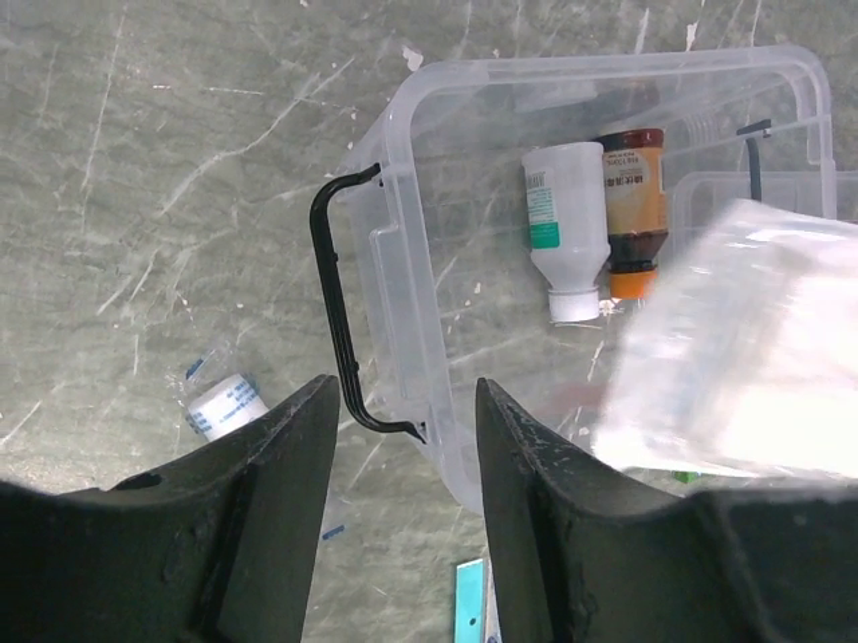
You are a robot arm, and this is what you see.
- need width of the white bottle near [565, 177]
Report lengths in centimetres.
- About 4.3 centimetres.
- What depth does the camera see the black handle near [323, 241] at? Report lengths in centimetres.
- About 21.8 centimetres.
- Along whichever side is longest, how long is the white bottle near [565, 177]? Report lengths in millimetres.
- About 98 millimetres.
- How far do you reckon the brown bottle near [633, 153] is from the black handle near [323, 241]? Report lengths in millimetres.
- About 191 millimetres.
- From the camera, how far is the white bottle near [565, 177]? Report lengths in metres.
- About 0.286 metres.
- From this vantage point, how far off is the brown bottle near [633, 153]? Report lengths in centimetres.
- About 29.8 centimetres.
